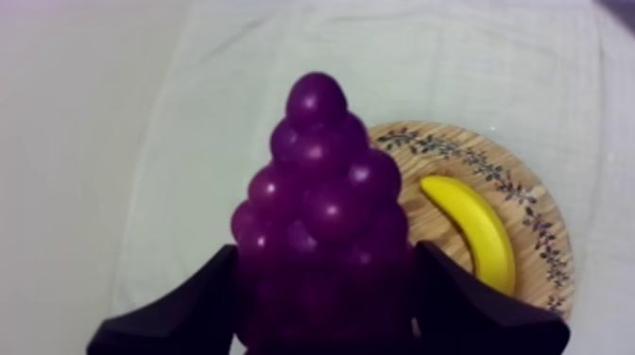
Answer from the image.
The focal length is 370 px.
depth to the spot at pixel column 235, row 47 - 45.5 centimetres.
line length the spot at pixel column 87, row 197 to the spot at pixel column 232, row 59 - 27.7 centimetres.
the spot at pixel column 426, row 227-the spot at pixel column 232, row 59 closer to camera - The spot at pixel column 426, row 227.
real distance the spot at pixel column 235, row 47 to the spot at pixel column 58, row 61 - 23.9 centimetres.
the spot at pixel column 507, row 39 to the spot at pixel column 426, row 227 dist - 21.6 centimetres.
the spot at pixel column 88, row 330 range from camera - 45.5 centimetres.
